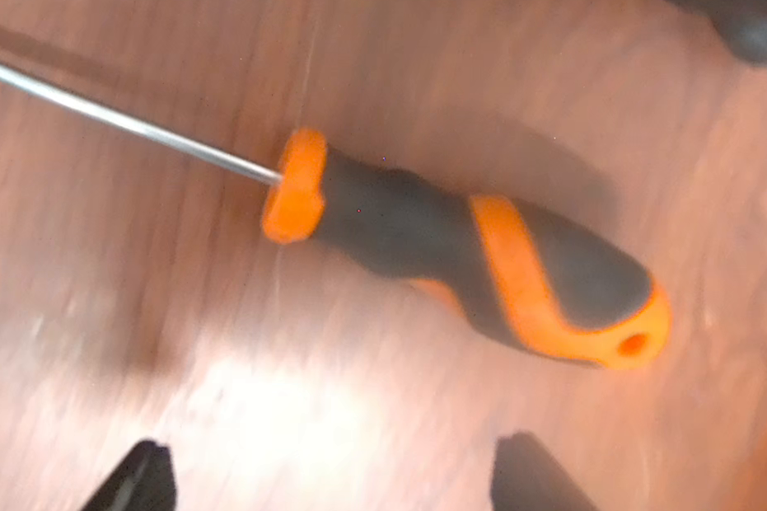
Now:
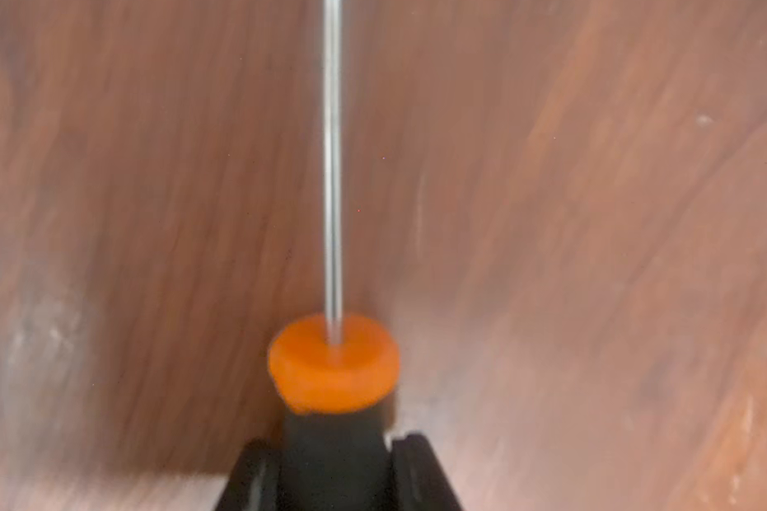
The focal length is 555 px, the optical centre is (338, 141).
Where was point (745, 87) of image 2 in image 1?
[559, 180]
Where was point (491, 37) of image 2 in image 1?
[334, 141]
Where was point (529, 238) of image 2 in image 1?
[374, 305]
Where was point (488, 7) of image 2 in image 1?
[331, 117]
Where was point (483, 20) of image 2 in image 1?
[326, 127]
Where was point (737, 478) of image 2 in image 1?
hidden
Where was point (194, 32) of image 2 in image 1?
[78, 138]
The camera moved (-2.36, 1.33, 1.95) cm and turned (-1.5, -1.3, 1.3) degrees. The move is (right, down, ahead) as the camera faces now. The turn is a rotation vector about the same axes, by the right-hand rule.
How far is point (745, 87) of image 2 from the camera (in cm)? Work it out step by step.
Same point in image 1: (559, 180)
Lens distortion: small
Without the rotation = (559, 180) rotated by (1.5, 1.3, -1.3) degrees = (574, 161)
Shift in x = 574 - 745 = -171 px
Pixels from centre = 574 - 338 = 236 px
Depth = (focal length * move right - pixels from centre * move ahead) / shift = (555 * (-2.36) - 236 * 1.95) / (-171) = (-1309.8 - 460.2) / (-171) = -1770 / (-171) = 10.4 cm
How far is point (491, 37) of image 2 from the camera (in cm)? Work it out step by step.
Same point in image 1: (334, 141)
Lens distortion: small
Without the rotation = (334, 141) rotated by (1.5, 1.3, -1.3) degrees = (346, 126)
Shift in x = 346 - 491 = -145 px
Pixels from centre = 346 - 338 = 8 px
Depth = (focal length * move right - pixels from centre * move ahead) / shift = (555 * (-2.36) - 8 * 1.95) / (-145) = (-1309.8 - 15.6) / (-145) = -1325.4 / (-145) = 9.1 cm
